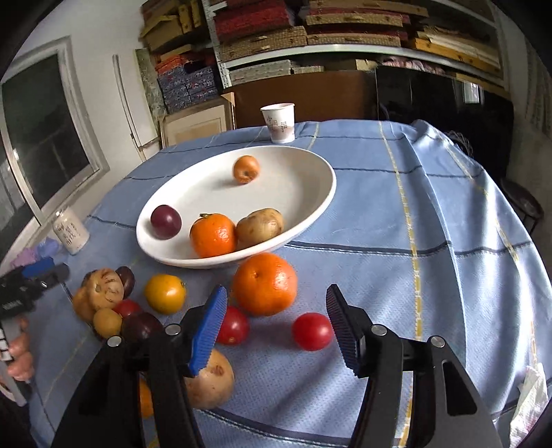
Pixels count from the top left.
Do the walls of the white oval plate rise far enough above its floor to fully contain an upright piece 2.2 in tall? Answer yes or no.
No.
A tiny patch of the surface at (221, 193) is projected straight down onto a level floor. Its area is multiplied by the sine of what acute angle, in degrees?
About 88 degrees.
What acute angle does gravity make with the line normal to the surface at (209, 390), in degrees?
About 42 degrees.
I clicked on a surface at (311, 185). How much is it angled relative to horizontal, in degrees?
About 33 degrees.
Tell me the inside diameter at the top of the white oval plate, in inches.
About 9.6 in.
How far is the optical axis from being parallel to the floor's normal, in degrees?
About 50 degrees.
